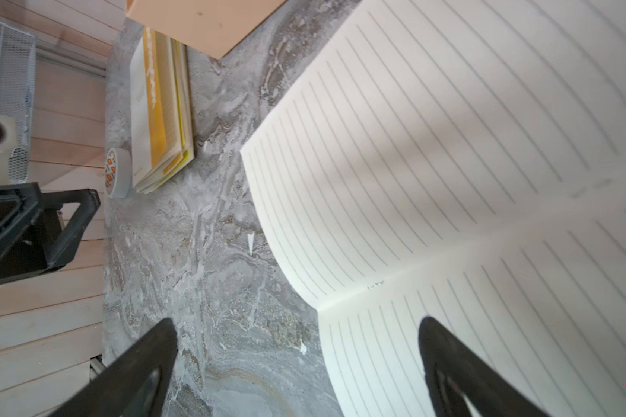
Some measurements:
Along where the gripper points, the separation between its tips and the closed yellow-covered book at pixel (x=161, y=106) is 10.2 inches.
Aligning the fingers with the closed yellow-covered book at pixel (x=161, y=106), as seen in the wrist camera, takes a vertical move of 1.5 inches up.
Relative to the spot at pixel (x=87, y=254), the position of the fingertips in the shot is lower.
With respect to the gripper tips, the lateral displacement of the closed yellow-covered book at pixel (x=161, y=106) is 6.9 inches to the left.
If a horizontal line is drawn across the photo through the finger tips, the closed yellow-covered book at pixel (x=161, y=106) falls above it.
